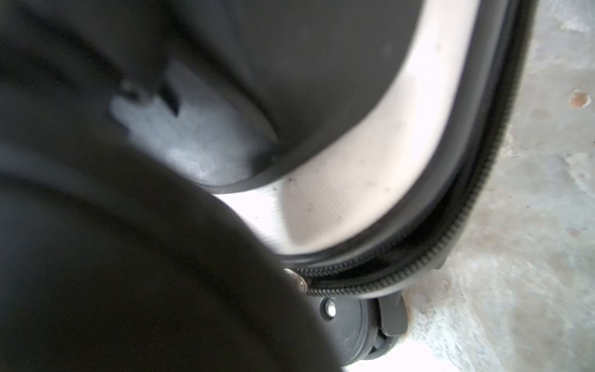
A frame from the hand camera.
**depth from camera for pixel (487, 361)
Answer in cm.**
About 11.6 centimeters

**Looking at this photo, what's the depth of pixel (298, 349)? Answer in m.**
About 0.061 meters

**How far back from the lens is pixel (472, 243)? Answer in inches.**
About 5.4 inches

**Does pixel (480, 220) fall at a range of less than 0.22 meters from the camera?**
Yes

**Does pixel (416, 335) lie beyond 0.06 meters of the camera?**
Yes

